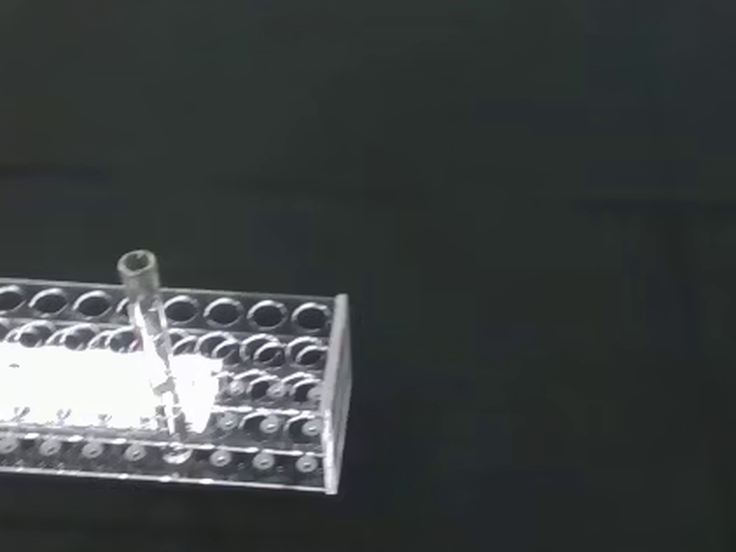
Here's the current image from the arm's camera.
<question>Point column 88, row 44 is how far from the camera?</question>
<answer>0.881 metres.</answer>
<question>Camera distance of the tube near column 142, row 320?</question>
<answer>0.503 metres.</answer>
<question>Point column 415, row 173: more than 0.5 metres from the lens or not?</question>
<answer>Yes.</answer>
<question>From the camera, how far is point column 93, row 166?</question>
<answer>0.771 metres.</answer>
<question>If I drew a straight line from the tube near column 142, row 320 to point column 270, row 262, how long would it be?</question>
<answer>0.204 metres.</answer>
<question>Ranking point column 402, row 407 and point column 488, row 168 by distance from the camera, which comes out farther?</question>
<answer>Point column 488, row 168.</answer>
